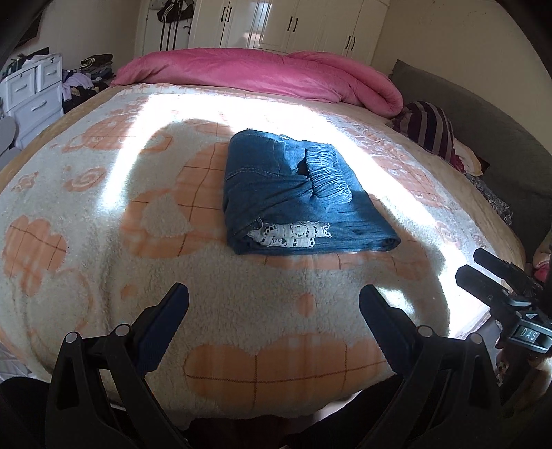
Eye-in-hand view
Input: How much is the distance from point [402, 329] to point [176, 345]?
Options: 238 mm | 140 mm
Output: 140 mm
Input: Of the two, point [176, 345] and point [396, 328], which is closest to the camera?
Options: point [396, 328] | point [176, 345]
Output: point [396, 328]
Input: Please report the distance between the lens and point [256, 152].
Options: 315 mm | 652 mm | 219 mm | 453 mm
Output: 219 mm
Input: Going by depth from the camera, is point [402, 329] the nearer one relative to point [236, 309]?
Options: No | Yes
Output: Yes
Input: Is point [278, 55] or is point [267, 400] the farther one from the camera?
Options: point [278, 55] | point [267, 400]
Output: point [278, 55]
